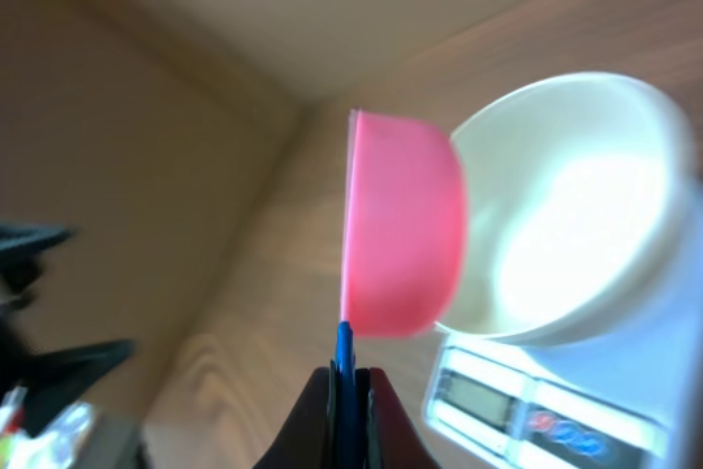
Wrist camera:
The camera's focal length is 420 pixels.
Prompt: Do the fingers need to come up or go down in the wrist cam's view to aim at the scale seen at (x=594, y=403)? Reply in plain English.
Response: Head down to aim at the scale.

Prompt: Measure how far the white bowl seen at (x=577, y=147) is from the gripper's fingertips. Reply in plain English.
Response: Roughly 24.9 centimeters.

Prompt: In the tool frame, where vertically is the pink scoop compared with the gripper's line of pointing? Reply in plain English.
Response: 3.0 centimeters up relative to the gripper axis.

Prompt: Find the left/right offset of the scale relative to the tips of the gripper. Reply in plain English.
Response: About 13.4 centimeters to the right, I think.

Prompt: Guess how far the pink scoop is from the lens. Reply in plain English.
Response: Approximately 10.8 centimeters.

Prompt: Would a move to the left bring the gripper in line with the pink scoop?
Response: nope

